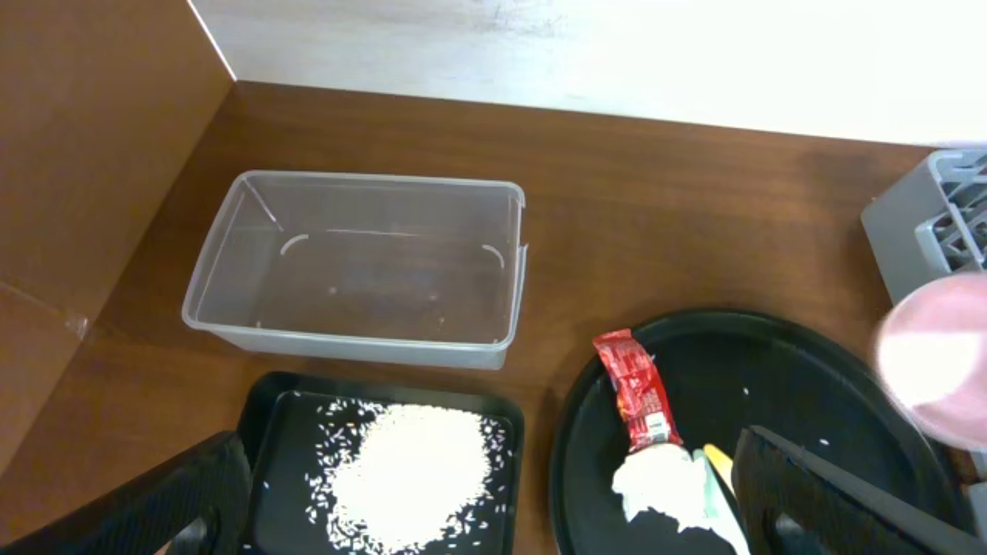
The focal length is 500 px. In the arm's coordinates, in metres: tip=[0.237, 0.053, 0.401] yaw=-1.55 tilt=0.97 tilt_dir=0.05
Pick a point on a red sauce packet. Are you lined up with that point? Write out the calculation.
Red sauce packet: pixel (642, 400)
Spot straight below the gripper: (509, 535)
Error right in the image ≈ 0.129 m
Error up in the image ≈ 0.116 m
Image right, in the arm's axes = (cos(yaw), sin(yaw)) = (cos(-1.55), sin(-1.55)) = (0.021, -1.000)
Image up, in the arm's axes = (-sin(yaw), cos(yaw)) = (1.000, 0.021)
Move = error right × image right + error up × image up = 0.129 × (0.021, -1.000) + 0.116 × (1.000, 0.021) = (0.119, -0.127) m
Target = tip + move = (0.237, 0.053) + (0.119, -0.127) = (0.356, -0.074) m
Distance to move = √(0.119² + (-0.127)²) = 0.174 m
Lined up (within 0.02 m)? 0.174 ≥ 0.02, so no
